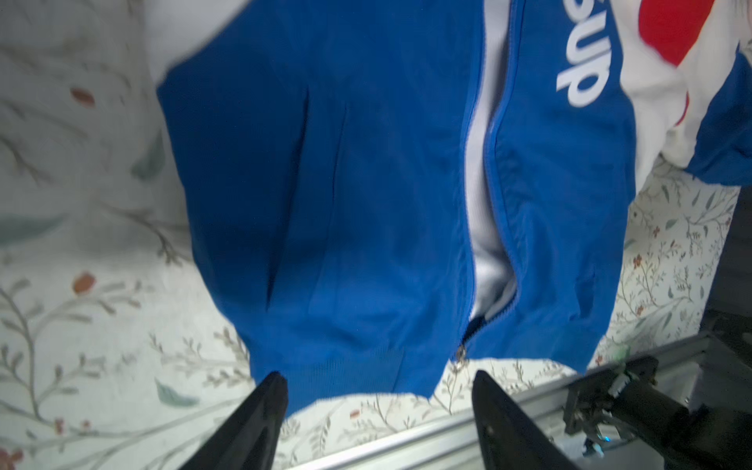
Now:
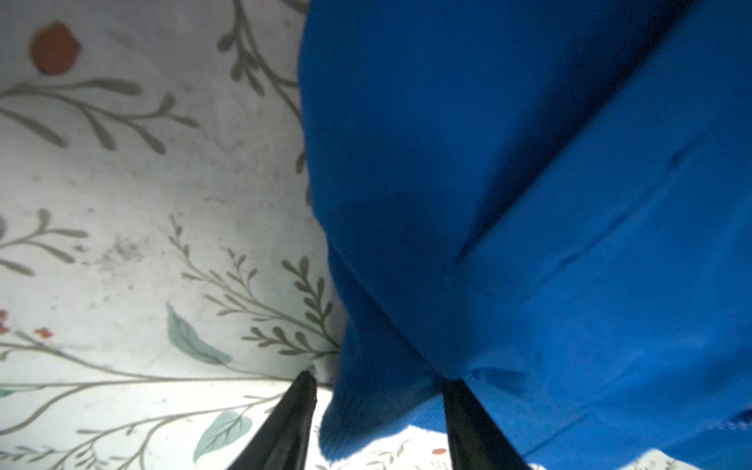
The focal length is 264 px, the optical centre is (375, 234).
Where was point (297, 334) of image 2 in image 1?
[234, 370]
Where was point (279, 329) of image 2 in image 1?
[223, 370]
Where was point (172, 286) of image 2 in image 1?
[156, 369]
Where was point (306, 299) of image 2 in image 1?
[232, 348]
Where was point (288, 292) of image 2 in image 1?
[221, 349]
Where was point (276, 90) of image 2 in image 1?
[188, 262]
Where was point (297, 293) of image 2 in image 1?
[226, 347]
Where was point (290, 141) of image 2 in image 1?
[200, 279]
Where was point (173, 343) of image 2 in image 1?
[163, 403]
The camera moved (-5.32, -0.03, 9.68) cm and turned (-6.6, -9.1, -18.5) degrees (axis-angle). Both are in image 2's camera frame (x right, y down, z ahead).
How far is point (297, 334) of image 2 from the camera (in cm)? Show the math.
In image 1: (234, 370)
Lens distortion: small, but non-square pixels can throw off triangulation
Estimated depth: about 9.4 cm
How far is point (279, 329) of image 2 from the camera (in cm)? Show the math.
In image 1: (223, 370)
Lens distortion: small, but non-square pixels can throw off triangulation
Estimated depth: about 9.2 cm
